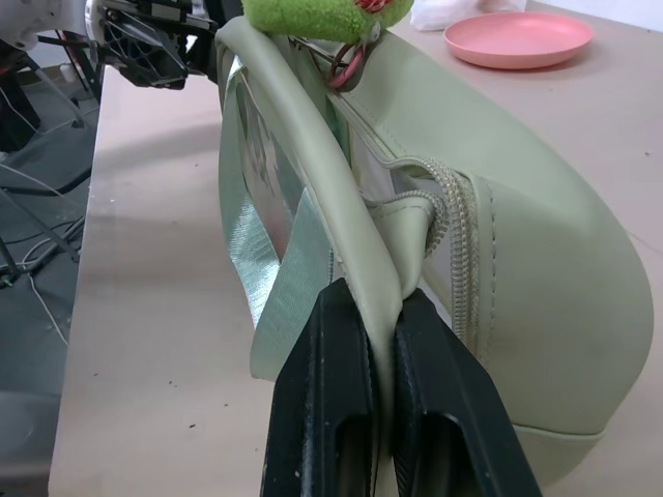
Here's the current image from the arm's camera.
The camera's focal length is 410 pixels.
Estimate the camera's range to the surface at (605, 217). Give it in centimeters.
8.9 cm

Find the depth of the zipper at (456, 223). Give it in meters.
0.082 m

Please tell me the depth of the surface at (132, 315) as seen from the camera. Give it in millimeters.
278 mm

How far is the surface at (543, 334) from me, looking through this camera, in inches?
3.5 in

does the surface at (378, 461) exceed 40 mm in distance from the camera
yes

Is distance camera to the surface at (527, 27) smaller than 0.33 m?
no

